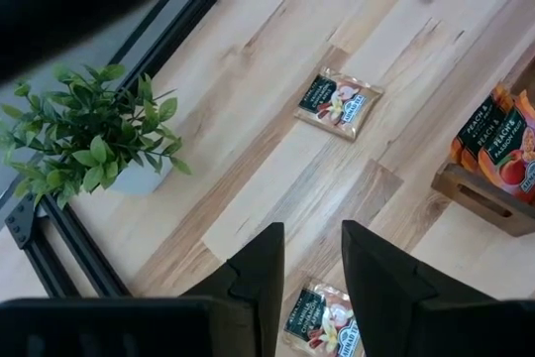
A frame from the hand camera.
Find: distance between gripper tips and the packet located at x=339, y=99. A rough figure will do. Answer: 260 mm
